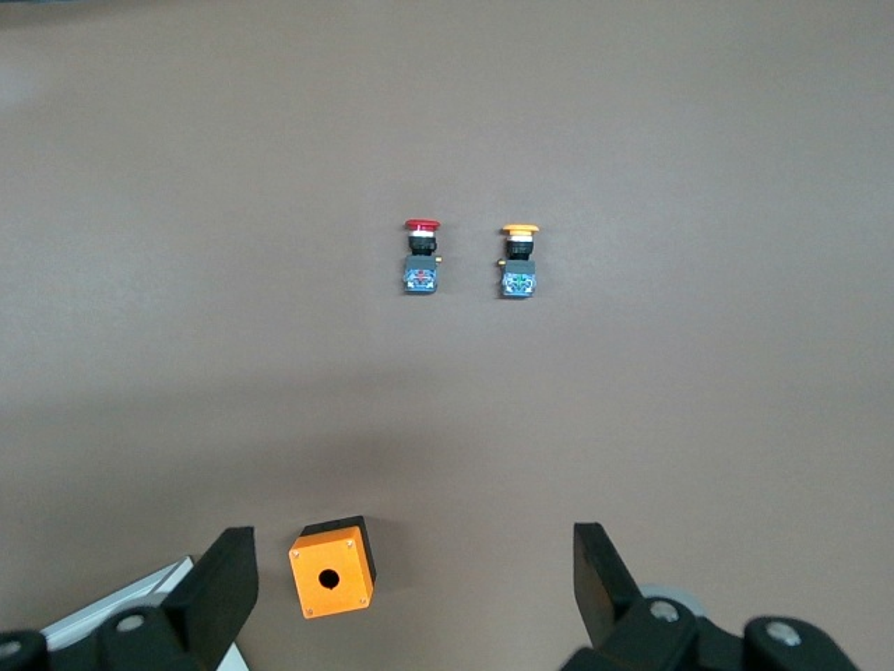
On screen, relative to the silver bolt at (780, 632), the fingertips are higher.
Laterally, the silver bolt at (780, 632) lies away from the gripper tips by 0.07 meters to the right.
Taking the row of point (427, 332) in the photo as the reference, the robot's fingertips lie below it.
